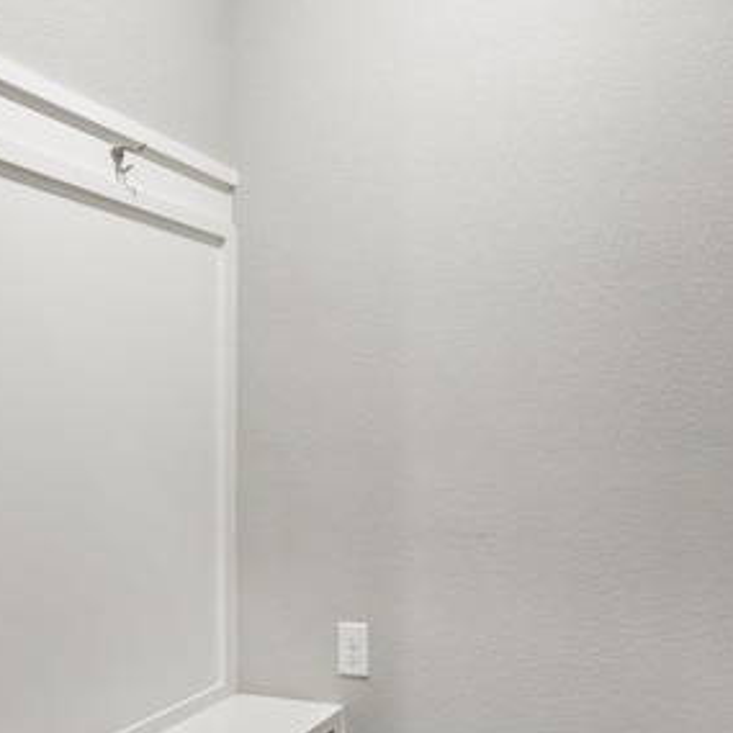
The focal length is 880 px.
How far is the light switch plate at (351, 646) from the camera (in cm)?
203.1
